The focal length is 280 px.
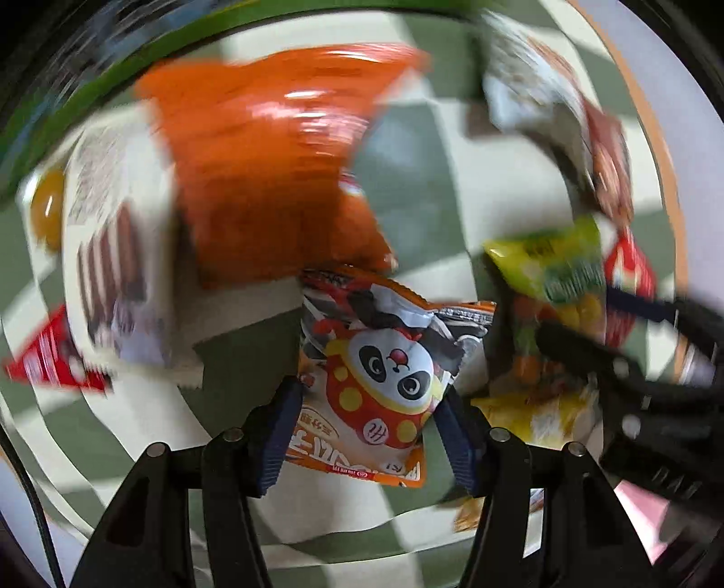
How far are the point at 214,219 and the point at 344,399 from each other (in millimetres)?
79

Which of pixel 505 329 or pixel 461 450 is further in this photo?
pixel 505 329

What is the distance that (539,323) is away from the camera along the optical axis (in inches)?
4.43

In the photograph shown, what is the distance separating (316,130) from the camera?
78mm

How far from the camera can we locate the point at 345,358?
0.319ft

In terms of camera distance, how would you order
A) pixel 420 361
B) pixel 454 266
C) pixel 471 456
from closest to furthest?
pixel 471 456, pixel 420 361, pixel 454 266

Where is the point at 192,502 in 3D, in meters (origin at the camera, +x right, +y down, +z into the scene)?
(-0.112, 0.129, 0.122)

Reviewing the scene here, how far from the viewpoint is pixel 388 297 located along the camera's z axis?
97mm

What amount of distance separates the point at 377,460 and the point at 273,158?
117 mm

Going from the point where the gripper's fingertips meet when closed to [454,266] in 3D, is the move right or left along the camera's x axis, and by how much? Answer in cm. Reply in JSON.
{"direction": "right", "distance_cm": 4.1}

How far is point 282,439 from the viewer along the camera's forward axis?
0.081 meters

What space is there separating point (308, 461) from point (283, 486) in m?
0.038

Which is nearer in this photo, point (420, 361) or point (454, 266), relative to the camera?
point (420, 361)

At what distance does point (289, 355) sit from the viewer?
107 mm

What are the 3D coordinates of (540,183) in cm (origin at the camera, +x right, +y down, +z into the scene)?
(9.6, -6.7, 11.7)

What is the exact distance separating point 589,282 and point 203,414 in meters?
0.197

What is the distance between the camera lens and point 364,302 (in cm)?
9.6

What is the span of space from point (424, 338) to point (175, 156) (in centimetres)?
11.1

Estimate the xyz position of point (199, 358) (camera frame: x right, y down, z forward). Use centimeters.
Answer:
(-6.8, 2.1, 10.1)

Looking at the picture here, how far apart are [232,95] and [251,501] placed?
0.189 metres

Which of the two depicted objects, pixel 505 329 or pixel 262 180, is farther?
pixel 505 329

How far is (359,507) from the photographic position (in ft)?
0.419

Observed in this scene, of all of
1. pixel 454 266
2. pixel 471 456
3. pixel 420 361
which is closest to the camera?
pixel 471 456

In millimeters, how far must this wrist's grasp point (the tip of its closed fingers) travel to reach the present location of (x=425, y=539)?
144

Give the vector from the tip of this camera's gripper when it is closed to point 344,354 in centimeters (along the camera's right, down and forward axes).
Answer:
(-0.6, -1.8, -3.3)

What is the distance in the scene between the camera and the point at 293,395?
95 mm

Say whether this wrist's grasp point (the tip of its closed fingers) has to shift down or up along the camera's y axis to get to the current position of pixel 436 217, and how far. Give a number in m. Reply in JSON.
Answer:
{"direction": "up", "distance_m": 0.074}
